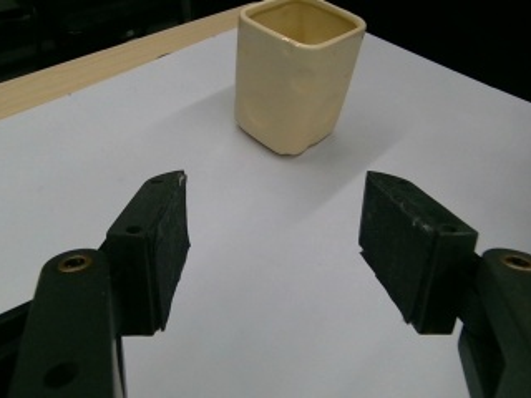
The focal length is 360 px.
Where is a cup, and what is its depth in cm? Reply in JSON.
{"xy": [297, 108], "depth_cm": 29.0}
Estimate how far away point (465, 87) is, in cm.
43.9
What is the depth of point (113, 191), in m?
0.297
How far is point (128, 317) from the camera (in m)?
0.080
